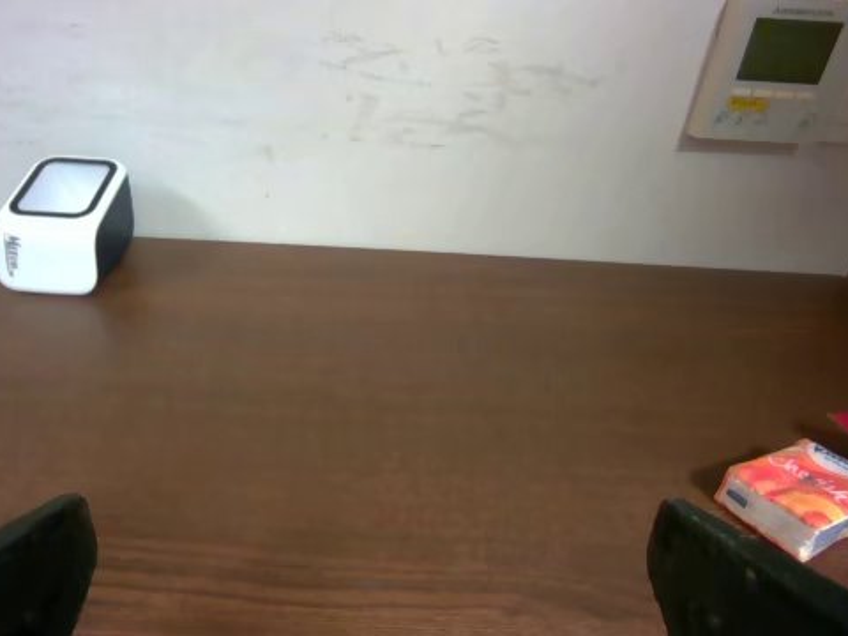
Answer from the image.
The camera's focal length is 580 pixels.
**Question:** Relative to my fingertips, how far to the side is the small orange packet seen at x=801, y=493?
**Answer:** right 23.5 centimetres

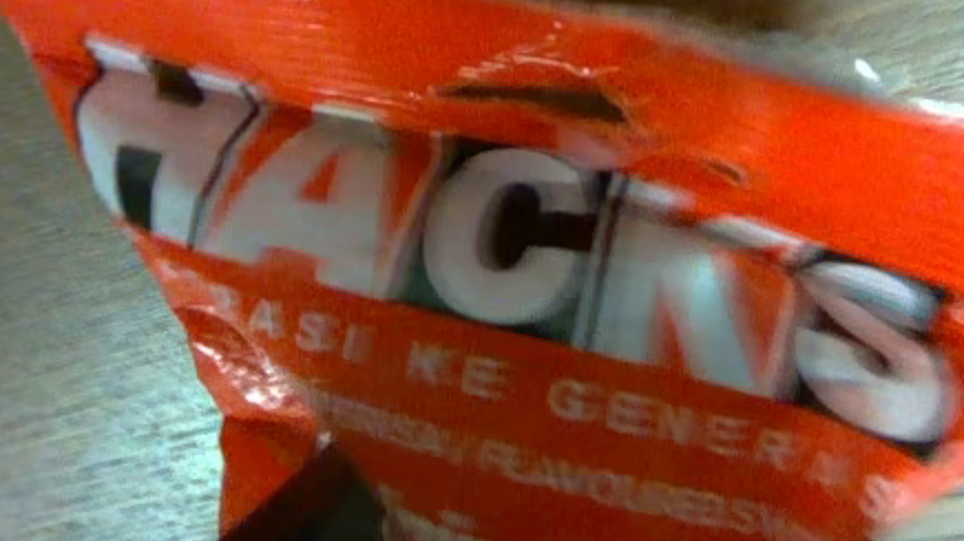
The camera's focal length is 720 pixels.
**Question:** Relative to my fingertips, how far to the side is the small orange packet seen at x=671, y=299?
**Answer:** right 1.4 centimetres

